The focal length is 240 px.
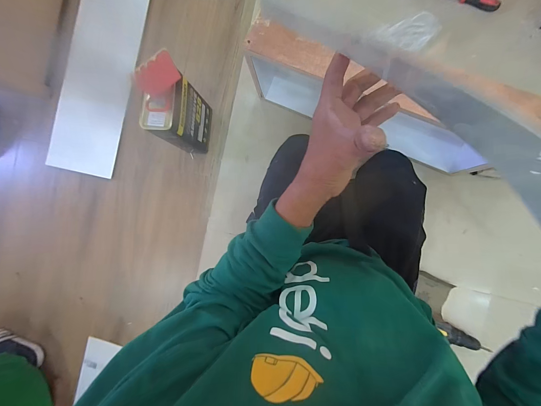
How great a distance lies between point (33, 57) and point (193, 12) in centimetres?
63.9

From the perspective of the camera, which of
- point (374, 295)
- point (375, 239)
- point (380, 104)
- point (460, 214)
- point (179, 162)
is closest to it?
point (380, 104)

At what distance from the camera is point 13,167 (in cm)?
93.0

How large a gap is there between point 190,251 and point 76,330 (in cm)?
52.8

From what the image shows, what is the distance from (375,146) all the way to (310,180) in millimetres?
87

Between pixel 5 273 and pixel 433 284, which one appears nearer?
pixel 433 284

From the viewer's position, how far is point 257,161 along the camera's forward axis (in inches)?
31.97

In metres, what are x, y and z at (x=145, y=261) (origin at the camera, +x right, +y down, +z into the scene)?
(-0.441, 0.206, 0.860)

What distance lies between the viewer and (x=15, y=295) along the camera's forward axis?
0.92 m

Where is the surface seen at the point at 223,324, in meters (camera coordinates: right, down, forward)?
(-0.049, 0.126, 0.254)

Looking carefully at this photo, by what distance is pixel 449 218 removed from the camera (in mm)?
743

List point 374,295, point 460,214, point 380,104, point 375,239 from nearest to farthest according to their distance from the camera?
1. point 380,104
2. point 374,295
3. point 375,239
4. point 460,214

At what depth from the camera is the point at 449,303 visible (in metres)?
0.75

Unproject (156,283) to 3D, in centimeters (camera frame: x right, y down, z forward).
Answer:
(-39.2, 27.7, 83.6)

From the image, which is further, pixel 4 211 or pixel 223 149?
pixel 4 211

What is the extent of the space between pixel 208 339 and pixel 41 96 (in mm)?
1234

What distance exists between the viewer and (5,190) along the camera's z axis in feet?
3.01

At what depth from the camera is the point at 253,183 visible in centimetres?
81.7

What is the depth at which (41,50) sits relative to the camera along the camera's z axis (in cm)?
94.0

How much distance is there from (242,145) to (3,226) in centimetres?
98.0

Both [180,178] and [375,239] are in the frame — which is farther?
[180,178]

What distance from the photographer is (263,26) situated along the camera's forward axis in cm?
55.1

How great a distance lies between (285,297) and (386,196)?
33.2 cm
